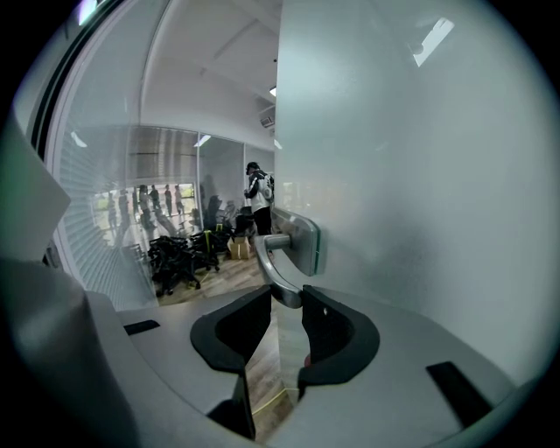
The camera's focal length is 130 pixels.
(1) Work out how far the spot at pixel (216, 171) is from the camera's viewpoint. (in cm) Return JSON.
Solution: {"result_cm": 262.6}
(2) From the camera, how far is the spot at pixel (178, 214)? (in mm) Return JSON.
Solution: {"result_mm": 2085}
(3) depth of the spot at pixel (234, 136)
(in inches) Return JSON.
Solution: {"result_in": 107.2}
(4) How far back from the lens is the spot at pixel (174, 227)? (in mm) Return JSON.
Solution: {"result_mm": 2042}
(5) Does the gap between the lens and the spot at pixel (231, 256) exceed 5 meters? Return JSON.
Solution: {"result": false}
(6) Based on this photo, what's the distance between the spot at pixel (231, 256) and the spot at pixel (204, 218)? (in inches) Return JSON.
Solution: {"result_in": 45.4}
